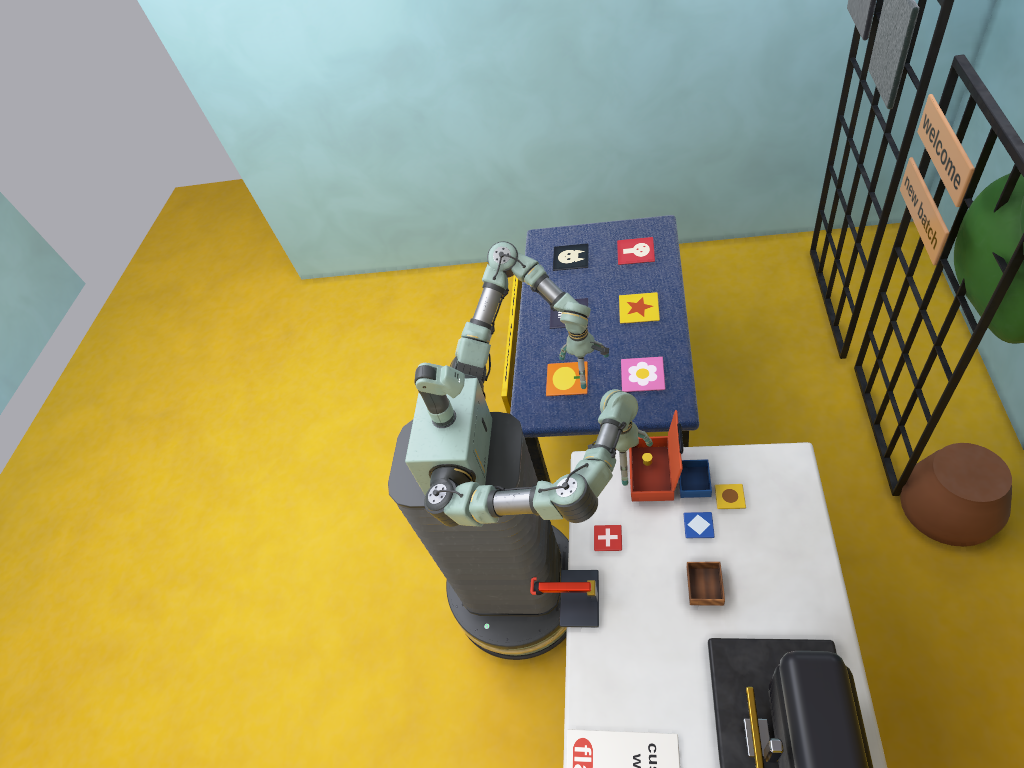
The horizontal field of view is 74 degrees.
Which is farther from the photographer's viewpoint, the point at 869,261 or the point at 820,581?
the point at 869,261

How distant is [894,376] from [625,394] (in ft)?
5.552

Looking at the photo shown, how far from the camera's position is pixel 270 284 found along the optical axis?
4.568 m

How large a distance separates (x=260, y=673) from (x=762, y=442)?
2.460m

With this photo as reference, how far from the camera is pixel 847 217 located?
10.230 feet

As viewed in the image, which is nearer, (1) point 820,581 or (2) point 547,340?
(1) point 820,581

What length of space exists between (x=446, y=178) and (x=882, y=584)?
9.536 ft

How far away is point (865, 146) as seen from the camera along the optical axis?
2850 millimetres

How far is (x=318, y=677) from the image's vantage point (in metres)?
2.861

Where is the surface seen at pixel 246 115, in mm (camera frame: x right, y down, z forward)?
(-1409, -1424, 3593)

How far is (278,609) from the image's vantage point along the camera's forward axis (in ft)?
10.132

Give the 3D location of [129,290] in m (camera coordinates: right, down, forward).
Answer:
(-2.730, -0.667, 4.833)

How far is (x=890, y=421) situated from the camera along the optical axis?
3.086 metres

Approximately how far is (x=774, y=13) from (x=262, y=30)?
236.3 centimetres

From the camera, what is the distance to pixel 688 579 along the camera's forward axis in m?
2.031

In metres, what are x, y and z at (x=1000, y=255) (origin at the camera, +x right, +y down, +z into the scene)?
(1.395, -0.367, 1.934)

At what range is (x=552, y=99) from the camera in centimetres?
339.5

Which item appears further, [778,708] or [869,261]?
[869,261]

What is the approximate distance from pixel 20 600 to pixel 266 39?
3025mm

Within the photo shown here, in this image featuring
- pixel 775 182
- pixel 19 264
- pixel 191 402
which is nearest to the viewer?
pixel 775 182

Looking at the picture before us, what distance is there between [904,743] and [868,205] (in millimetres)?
2062

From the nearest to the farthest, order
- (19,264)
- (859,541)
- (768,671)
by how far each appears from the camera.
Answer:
(768,671) < (859,541) < (19,264)

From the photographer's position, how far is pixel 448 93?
3411mm
